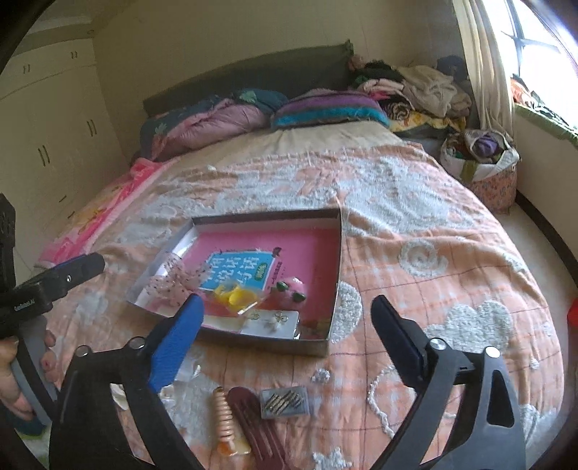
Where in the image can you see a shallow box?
(334, 289)

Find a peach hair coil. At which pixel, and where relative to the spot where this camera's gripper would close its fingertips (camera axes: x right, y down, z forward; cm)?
[224,416], offset (-6.4, 14.3, 3.2)

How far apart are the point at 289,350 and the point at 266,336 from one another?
0.031m

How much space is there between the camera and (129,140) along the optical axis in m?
2.074

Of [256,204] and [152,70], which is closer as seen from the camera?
[256,204]

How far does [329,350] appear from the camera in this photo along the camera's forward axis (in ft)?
0.647

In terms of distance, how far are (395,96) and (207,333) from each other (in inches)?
65.34

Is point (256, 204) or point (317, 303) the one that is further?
point (256, 204)

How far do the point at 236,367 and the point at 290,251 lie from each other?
7.46 inches

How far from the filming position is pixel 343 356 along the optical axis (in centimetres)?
20.1

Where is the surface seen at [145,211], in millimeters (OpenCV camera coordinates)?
(-465, -85, 619)

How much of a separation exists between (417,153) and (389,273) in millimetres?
486

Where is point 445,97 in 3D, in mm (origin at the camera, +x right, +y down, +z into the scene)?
(1077, -950, 994)

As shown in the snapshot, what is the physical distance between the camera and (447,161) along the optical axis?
106.0cm

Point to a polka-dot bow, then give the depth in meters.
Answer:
[170, 286], 0.292 meters

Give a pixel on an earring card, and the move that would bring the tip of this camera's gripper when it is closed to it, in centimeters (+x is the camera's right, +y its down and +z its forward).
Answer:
[275, 320], offset (-1.5, 5.5, 10.3)

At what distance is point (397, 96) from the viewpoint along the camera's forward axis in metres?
1.165

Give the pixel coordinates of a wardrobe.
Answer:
[47,126]

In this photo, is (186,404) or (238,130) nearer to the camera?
(186,404)

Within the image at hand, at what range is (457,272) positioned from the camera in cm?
24.0

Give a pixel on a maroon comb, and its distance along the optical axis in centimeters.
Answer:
[253,423], 15.9 centimeters

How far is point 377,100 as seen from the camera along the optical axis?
1193 mm

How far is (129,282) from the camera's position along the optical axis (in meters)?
0.353
